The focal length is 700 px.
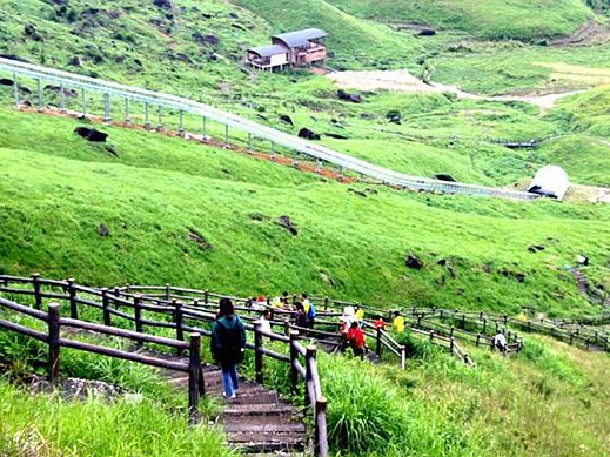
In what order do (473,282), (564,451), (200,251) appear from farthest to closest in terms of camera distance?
(473,282)
(200,251)
(564,451)

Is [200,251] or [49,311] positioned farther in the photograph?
[200,251]

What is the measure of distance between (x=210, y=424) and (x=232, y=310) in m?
2.91

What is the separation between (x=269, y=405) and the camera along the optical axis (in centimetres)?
1316

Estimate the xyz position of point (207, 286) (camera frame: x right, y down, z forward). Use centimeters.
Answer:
(-568, 335, 4096)

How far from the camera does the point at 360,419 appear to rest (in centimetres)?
1209

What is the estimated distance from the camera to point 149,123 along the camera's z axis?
78361 millimetres

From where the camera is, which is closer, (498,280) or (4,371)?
(4,371)

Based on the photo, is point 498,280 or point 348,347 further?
point 498,280

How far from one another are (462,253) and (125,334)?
163 ft

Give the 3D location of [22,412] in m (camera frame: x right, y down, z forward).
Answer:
(-3.63, 2.38, 9.07)

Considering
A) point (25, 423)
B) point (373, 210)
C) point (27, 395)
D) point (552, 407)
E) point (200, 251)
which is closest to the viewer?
point (25, 423)

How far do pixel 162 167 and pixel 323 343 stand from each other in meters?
43.1

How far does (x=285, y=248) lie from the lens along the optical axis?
48.6 metres

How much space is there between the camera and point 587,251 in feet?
229

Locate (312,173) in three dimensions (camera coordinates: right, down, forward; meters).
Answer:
(0.77, -6.02, 76.75)

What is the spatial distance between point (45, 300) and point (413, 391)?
11.0m

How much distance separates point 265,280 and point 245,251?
3026 mm

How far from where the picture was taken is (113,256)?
3933 cm

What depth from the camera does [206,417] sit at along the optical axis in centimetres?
1169

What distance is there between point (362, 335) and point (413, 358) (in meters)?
3.17

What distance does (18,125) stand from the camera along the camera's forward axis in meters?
61.4

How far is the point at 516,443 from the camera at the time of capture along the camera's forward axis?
16.7 metres
